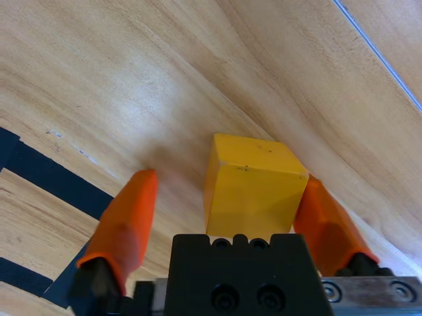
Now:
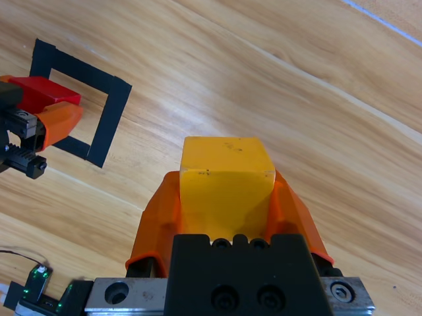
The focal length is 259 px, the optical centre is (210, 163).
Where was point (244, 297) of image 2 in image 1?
on the gripper
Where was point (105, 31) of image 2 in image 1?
[123, 136]
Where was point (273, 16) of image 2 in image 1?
[385, 176]
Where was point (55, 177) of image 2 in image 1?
out of view
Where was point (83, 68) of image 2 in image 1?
[67, 179]
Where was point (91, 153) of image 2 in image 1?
[53, 289]
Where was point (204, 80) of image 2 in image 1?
hidden
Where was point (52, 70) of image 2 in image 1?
[4, 170]
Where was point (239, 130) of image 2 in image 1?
hidden
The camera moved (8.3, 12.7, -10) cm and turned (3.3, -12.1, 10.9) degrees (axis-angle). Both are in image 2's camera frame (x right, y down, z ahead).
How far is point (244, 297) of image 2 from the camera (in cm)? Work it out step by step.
Same point in image 1: it moves with the camera, so can't triangulate
Depth by eye ≈ 6.4 cm
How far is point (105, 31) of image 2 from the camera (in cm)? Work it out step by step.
Same point in image 1: (123, 136)
Lens distortion: small
Corrected for the turn = (123, 136) rotated by (-3.3, 12.1, -10.9) degrees = (179, 163)
Parallax in y = 163 − 31 = 132 px
Pixels from centre = 163 − 163 = 0 px
Depth = (focal length × move down − pixels from centre × move ahead) / parallax = (259 × 12.7 − 0 × (-10)) / 132 = (3289.3 − 0) / 132 = 3289.3 / 132 = 24.9 cm
